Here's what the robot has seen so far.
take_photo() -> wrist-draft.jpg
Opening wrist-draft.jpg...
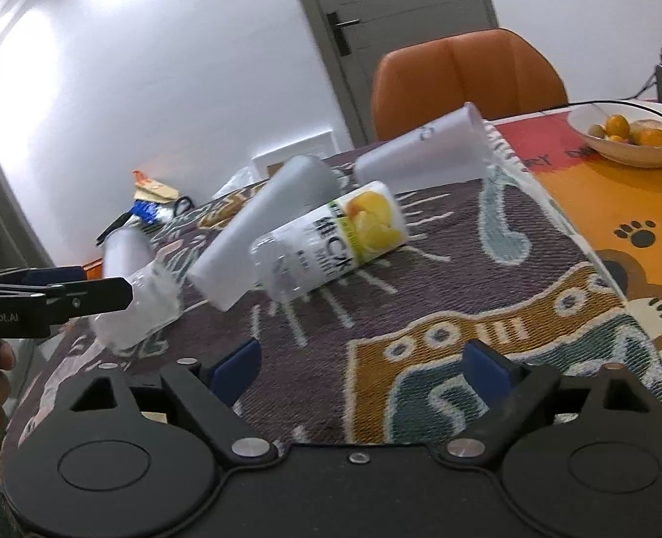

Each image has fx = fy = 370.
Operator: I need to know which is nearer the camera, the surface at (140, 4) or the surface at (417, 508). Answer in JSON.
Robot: {"result": "surface at (417, 508)"}
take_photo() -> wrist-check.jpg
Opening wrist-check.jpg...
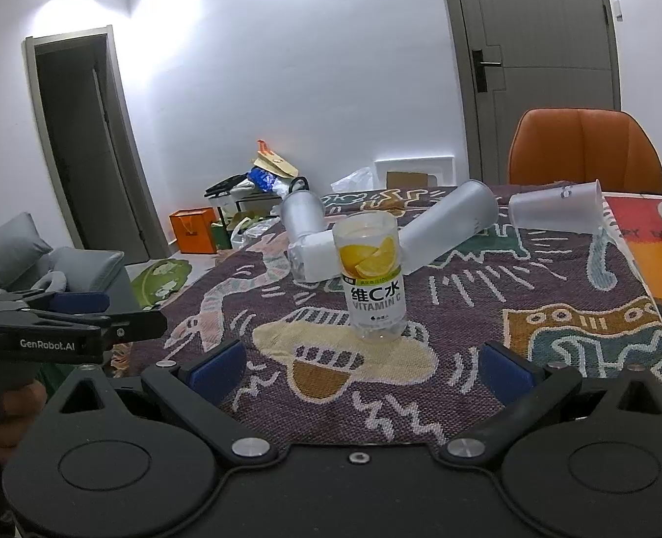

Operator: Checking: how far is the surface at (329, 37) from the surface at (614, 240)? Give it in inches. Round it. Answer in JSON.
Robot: {"result_in": 73}
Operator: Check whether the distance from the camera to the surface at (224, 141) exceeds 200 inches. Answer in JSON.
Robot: {"result": false}
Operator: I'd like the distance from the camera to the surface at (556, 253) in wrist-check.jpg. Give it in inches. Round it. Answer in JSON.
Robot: {"result_in": 17}
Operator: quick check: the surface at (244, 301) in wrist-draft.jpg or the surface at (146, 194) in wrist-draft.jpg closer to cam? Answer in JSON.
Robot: {"result": "surface at (244, 301) in wrist-draft.jpg"}
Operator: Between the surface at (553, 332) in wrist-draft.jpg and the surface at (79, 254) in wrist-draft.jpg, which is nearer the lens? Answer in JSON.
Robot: {"result": "surface at (553, 332) in wrist-draft.jpg"}
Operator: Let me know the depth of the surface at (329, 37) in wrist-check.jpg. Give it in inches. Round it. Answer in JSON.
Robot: {"result_in": 68}
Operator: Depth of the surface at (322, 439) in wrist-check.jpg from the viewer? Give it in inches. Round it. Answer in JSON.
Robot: {"result_in": 11}
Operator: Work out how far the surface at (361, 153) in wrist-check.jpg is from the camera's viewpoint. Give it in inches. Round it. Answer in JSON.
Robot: {"result_in": 78}
